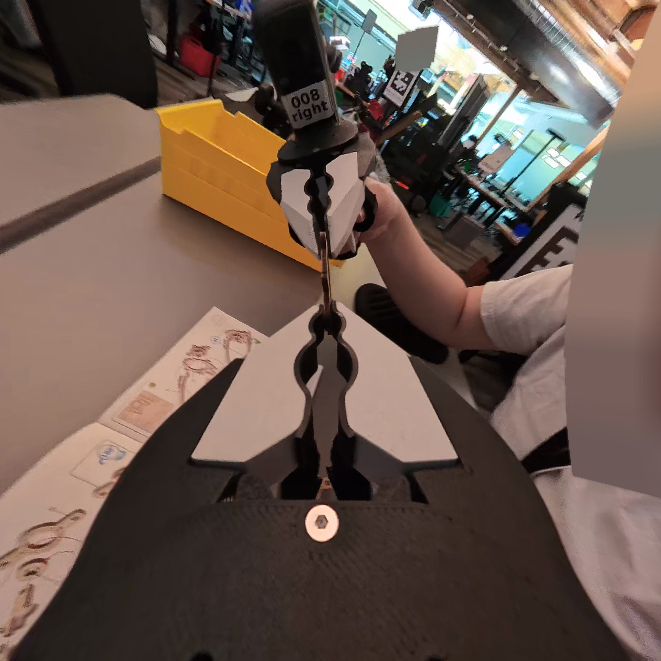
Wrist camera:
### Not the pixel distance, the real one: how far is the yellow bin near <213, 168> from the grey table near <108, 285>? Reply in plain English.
In the real scene, the yellow bin near <213, 168> and the grey table near <108, 285> are separated by 20.6cm, point to point.

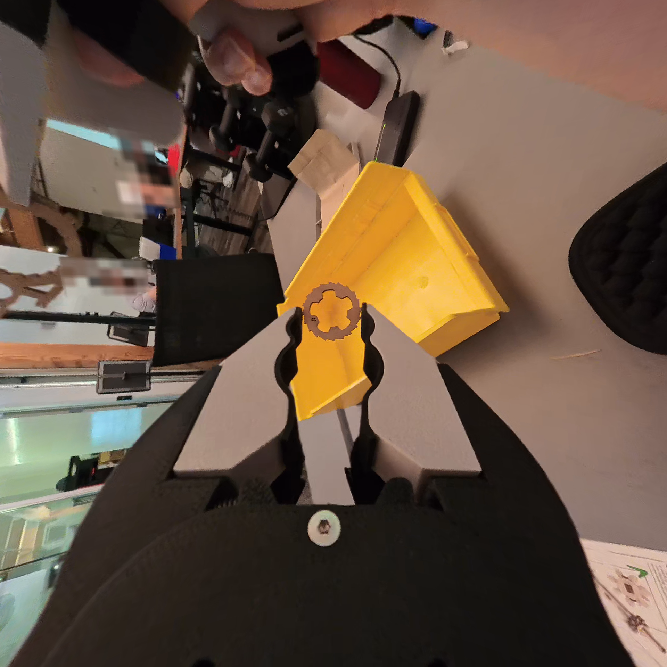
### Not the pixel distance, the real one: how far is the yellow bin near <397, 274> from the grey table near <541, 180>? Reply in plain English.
In the real scene, the yellow bin near <397, 274> and the grey table near <541, 180> are separated by 18.4cm, point to point.

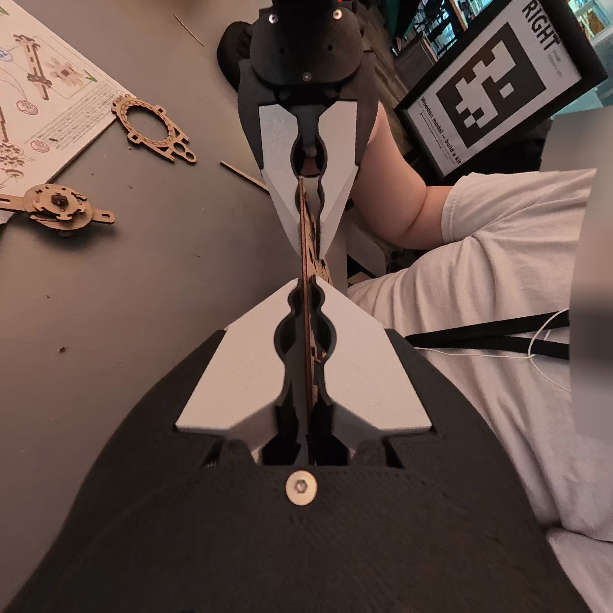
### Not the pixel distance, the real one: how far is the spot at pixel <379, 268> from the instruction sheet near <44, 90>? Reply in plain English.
In the real scene, the spot at pixel <379, 268> and the instruction sheet near <44, 90> are separated by 58.9cm, point to point.

